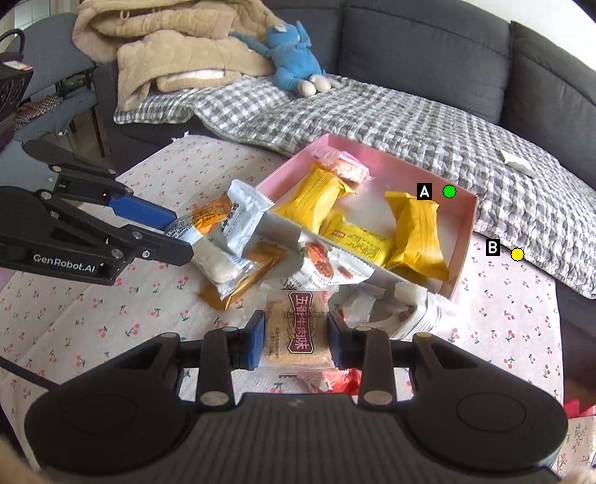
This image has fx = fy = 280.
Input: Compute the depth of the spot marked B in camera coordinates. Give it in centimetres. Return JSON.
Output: {"result_cm": 33.2}
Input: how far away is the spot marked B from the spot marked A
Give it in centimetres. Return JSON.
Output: {"result_cm": 15.8}
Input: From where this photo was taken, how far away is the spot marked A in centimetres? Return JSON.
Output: {"result_cm": 33.9}
